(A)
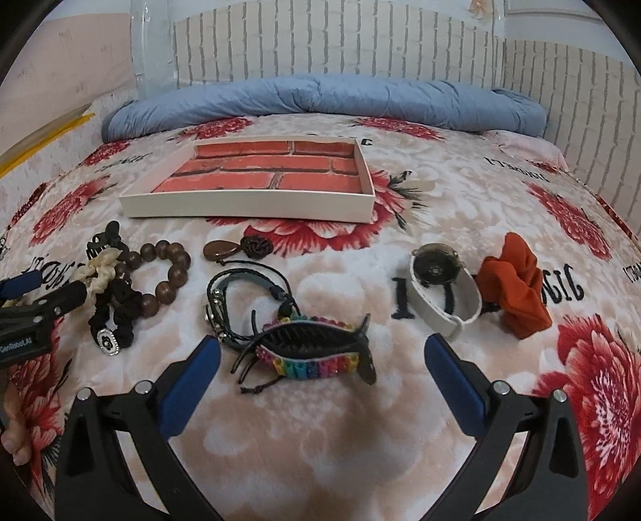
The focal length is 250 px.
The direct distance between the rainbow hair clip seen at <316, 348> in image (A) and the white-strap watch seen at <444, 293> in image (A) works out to 12.6 centimeters.
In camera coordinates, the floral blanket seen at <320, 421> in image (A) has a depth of 11.3 centimeters.
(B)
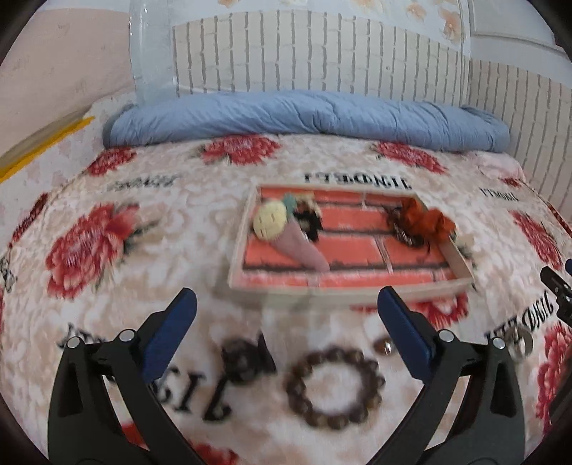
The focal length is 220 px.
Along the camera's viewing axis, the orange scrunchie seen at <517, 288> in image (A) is 13.6 centimeters out.
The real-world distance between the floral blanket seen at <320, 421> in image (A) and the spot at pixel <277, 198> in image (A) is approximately 20.3 centimeters.
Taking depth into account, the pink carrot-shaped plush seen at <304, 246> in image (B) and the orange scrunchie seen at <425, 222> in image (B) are 18.6 centimeters apart.
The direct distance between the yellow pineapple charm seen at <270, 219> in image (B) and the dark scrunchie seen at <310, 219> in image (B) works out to 6.3 centimeters.
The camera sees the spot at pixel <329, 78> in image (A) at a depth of 74.5 centimeters.
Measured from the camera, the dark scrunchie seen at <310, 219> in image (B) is 32.3 centimeters away.
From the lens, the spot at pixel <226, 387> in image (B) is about 16.5 centimeters away.
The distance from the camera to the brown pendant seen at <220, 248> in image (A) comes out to 22.1 centimeters.
